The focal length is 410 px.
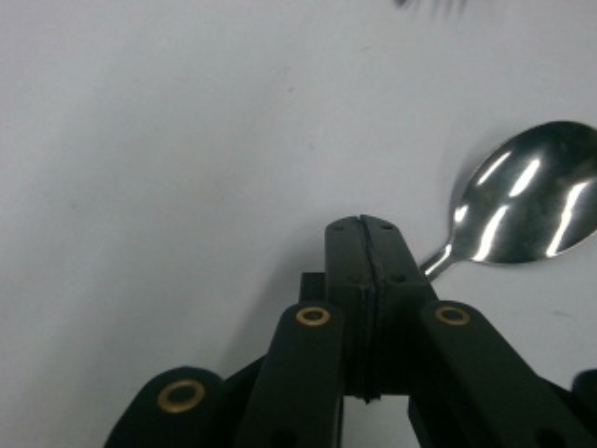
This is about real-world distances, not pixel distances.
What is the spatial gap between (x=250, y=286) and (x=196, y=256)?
1.7cm

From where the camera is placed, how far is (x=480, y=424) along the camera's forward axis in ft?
0.155

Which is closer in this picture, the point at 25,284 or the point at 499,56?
the point at 25,284

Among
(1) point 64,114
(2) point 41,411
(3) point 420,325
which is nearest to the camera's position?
(3) point 420,325

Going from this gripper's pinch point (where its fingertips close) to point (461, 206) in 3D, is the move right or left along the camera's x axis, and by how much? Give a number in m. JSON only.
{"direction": "right", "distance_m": 0.034}

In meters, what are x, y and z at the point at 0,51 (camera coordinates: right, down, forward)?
(-0.093, -0.054, 0.132)

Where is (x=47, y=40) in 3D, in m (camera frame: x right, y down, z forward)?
(-0.081, -0.059, 0.134)

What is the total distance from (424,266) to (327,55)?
7.8cm

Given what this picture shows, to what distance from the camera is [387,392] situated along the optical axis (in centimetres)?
7.5

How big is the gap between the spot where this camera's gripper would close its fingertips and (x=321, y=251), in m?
0.010

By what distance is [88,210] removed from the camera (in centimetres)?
11.6

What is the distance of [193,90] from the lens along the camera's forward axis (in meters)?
0.131

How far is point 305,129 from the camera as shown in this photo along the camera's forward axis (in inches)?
5.04

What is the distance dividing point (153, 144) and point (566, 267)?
130mm

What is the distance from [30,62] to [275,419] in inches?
5.41

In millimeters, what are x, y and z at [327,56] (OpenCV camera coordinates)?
(10, -57, 138)

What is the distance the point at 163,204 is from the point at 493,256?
9.7cm

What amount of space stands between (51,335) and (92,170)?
46mm

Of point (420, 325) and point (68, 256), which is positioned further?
point (68, 256)

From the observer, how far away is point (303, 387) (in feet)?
0.175

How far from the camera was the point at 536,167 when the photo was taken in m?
0.116

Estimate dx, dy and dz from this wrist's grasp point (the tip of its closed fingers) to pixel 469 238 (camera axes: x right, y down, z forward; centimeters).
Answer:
(3.5, -0.3, 0.5)

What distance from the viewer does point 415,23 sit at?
144 mm

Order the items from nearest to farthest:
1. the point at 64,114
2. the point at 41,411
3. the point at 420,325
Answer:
the point at 420,325
the point at 41,411
the point at 64,114

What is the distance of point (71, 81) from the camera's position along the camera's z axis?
0.130 metres

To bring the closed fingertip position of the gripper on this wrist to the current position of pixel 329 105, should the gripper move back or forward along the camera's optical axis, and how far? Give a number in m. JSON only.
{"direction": "forward", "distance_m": 0.018}

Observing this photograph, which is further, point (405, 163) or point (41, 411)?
point (405, 163)
